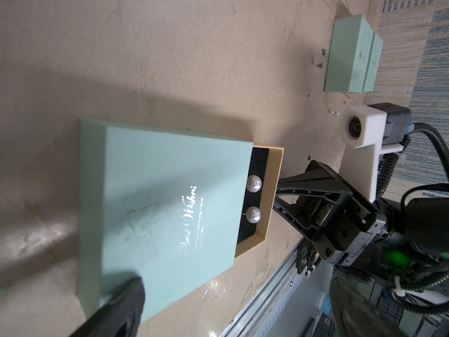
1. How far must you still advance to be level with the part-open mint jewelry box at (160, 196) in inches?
0.5
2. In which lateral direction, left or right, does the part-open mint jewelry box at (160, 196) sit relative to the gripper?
left
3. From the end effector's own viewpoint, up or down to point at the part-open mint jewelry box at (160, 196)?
up
